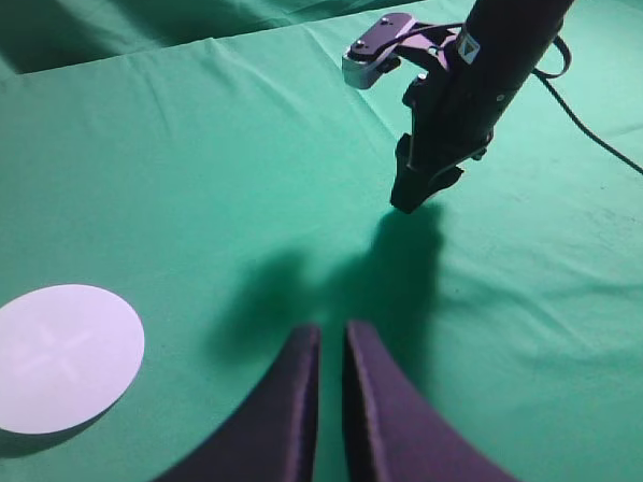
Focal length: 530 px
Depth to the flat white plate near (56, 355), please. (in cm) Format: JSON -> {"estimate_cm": 38.6}
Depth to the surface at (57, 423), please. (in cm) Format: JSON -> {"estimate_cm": 35.5}
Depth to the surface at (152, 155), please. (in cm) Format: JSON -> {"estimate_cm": 53.7}
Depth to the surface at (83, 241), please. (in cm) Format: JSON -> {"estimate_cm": 46.3}
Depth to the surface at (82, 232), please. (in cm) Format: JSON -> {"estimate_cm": 46.9}
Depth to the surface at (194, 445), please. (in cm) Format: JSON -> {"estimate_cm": 35.4}
